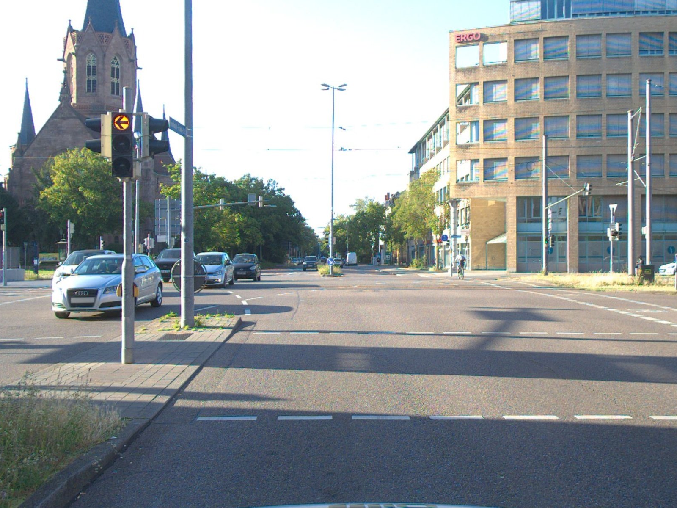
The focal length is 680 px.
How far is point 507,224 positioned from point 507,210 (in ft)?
3.97

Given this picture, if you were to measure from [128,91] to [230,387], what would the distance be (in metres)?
4.13

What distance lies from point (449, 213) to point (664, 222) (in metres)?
21.8

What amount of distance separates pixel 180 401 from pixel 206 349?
11.0 ft

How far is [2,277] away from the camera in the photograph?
3595 cm

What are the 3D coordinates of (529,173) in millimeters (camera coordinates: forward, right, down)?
(63699, 17937, -7191)

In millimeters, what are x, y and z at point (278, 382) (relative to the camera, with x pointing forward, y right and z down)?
(7928, -693, 1418)

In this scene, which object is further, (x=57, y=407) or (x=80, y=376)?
(x=80, y=376)

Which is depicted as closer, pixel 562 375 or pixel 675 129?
pixel 562 375

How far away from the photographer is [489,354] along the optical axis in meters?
9.98

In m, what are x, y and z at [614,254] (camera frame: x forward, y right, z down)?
(62.70, 25.43, 0.02)

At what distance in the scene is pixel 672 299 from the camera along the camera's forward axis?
67.0ft

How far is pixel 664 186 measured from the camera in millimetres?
61613

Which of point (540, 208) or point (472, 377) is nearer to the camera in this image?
point (472, 377)

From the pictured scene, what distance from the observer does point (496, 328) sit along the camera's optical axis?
13.0m

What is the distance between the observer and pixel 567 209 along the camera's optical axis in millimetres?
62726

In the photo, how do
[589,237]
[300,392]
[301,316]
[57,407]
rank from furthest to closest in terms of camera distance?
[589,237]
[301,316]
[300,392]
[57,407]

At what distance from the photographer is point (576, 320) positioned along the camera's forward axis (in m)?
14.5

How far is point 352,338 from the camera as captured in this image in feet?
38.2

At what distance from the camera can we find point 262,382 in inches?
312

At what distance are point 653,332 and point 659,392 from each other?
18.5 feet

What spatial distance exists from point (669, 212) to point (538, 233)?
38.6ft

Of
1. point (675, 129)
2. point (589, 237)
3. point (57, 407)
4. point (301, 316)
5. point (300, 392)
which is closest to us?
point (57, 407)
